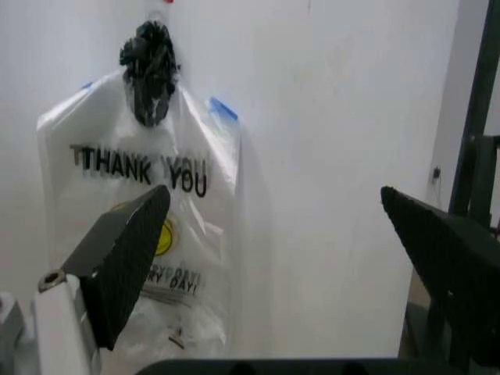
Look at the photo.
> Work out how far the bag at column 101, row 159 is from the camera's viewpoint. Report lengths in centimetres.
44.3
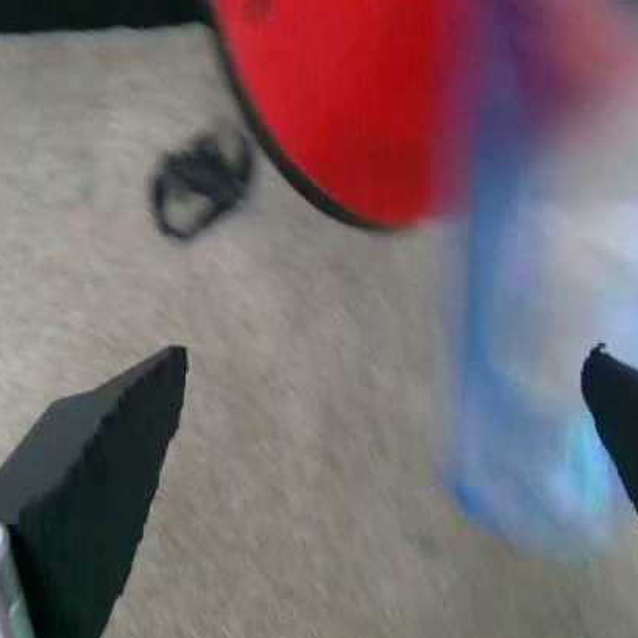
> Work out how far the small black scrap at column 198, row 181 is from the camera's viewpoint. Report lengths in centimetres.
41.5
